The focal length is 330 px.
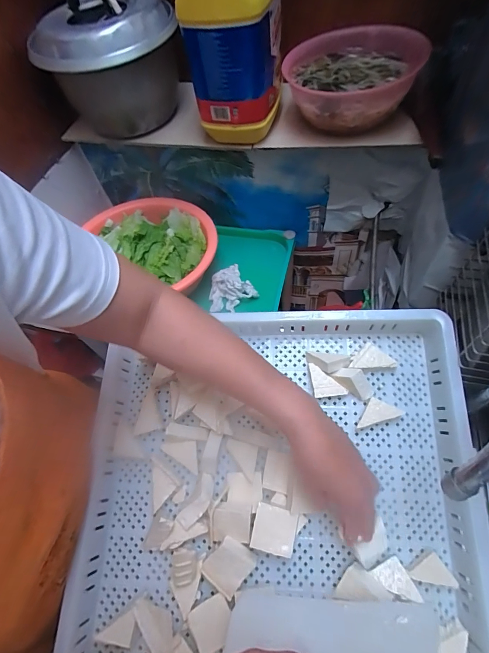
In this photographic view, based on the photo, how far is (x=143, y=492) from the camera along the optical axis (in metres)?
0.439

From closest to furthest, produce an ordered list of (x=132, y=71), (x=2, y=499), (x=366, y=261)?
1. (x=2, y=499)
2. (x=132, y=71)
3. (x=366, y=261)

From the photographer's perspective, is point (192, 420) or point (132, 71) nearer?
point (192, 420)

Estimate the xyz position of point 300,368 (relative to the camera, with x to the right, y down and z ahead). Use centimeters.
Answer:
(8.1, 6.1, 47.7)

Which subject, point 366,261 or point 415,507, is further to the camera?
point 366,261

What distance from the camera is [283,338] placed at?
0.493m

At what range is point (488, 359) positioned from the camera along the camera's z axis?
37.3 cm

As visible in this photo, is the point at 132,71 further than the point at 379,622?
Yes

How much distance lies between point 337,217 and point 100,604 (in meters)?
0.789

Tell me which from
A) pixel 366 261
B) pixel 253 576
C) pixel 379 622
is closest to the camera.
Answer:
pixel 379 622

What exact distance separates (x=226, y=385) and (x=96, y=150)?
0.692 m

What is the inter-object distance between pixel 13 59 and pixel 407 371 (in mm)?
840

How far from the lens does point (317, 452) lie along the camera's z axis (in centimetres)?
31.8

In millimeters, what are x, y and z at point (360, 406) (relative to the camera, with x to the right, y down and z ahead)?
(160, 110, 449)

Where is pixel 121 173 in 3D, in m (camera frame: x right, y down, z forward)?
(-0.296, -0.368, 0.789)

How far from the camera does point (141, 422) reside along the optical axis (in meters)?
0.460

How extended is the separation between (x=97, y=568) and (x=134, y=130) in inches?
28.45

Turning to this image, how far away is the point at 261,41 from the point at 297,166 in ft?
0.728

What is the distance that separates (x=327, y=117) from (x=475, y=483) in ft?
1.774

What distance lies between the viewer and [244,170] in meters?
0.698

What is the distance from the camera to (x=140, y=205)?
2.676ft

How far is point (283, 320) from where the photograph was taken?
1.497 feet

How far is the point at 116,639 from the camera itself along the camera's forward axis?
365 millimetres
